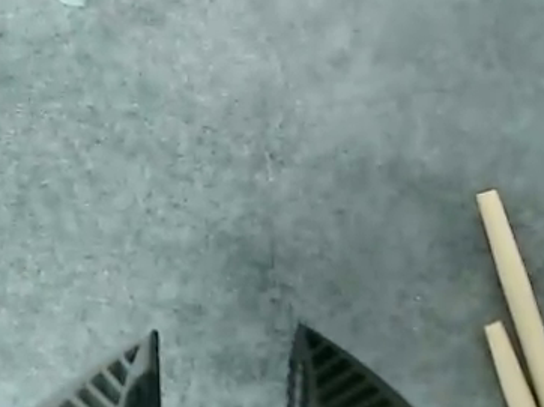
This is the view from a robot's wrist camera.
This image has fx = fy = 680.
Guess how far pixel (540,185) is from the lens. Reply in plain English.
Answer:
Around 6.7 inches.
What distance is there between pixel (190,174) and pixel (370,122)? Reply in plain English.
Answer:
About 1.8 inches, straight-line.
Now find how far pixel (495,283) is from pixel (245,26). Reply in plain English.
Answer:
The distance is about 3.4 inches.
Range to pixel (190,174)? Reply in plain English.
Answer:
Close to 6.6 inches.
